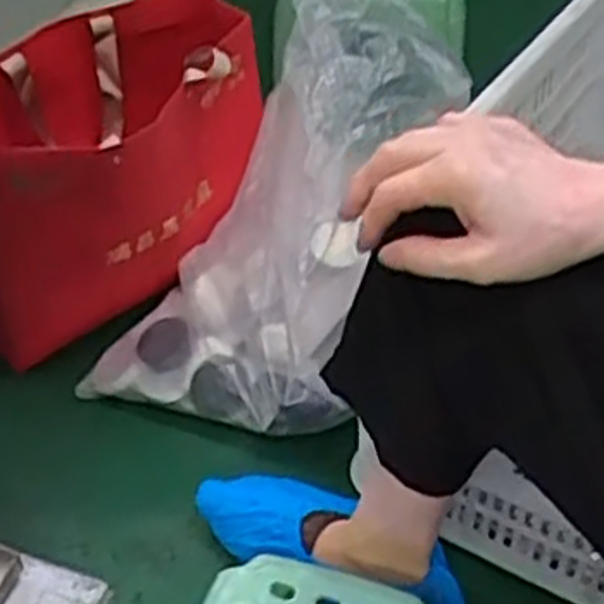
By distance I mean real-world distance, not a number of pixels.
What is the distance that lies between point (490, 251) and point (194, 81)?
559 millimetres

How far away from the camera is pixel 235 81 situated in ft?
3.662

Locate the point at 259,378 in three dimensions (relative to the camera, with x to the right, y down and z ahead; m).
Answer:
(-0.043, 0.079, 1.058)

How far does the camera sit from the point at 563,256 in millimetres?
546

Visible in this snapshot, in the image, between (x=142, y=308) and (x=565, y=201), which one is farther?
(x=142, y=308)

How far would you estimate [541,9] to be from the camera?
2.361 m

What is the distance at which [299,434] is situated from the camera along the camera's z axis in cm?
104.7

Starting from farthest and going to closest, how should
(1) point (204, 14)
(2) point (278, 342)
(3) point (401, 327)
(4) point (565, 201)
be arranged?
(1) point (204, 14) → (2) point (278, 342) → (3) point (401, 327) → (4) point (565, 201)

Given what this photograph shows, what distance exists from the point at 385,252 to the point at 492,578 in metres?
0.462

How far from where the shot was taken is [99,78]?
118.1cm

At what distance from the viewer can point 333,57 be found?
101.9 centimetres

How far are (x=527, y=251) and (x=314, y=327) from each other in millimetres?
500

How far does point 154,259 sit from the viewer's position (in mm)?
1146

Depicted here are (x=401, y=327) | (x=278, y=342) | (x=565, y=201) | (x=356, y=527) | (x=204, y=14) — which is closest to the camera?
(x=565, y=201)

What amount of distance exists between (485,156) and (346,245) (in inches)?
19.49

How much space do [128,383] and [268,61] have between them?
0.577 metres

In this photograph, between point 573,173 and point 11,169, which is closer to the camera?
point 573,173

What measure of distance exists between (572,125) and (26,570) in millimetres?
749

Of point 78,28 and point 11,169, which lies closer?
point 11,169

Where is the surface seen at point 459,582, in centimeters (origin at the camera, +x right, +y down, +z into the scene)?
(14.2, 25.1, 91.4)

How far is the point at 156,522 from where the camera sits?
3.281ft

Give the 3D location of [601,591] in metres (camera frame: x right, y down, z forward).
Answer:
(0.268, 0.258, 0.913)

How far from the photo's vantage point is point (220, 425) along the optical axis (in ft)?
3.543
